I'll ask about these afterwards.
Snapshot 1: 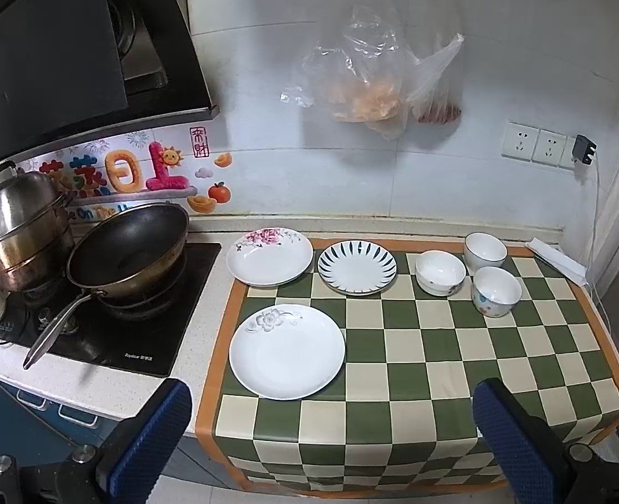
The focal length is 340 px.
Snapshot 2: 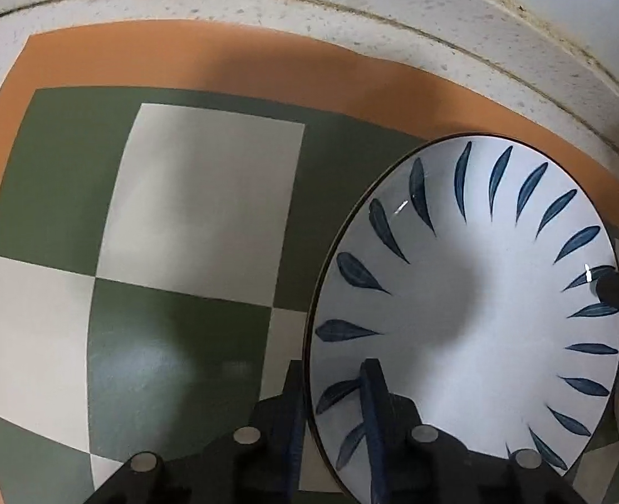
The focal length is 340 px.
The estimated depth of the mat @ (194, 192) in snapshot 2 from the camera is 0.133 metres.
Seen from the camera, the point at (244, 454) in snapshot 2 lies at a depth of 0.069 metres.
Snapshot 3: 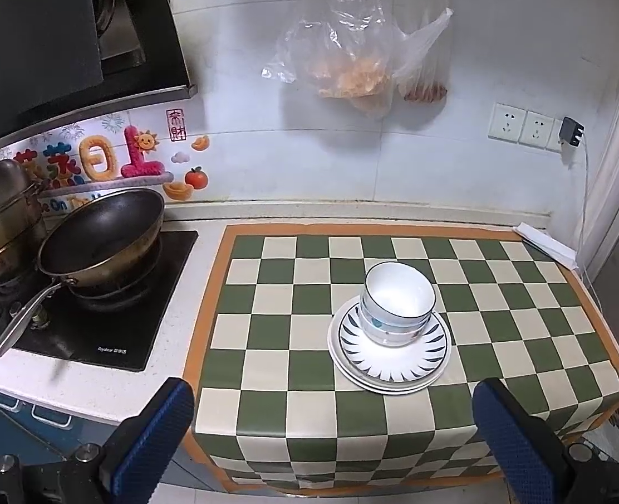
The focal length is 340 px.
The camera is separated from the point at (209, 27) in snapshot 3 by 0.568 metres.
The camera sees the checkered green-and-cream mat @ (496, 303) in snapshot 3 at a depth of 0.623 metres.
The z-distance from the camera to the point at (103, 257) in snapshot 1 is 0.724 metres.
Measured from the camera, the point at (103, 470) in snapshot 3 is 0.060 metres away.
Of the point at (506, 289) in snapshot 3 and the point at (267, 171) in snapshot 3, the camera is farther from the point at (267, 171) in snapshot 3.
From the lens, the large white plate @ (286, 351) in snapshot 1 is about 0.608 metres away.
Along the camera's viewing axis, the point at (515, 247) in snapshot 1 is 0.816 metres out.
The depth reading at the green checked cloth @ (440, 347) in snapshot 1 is 0.597 metres.
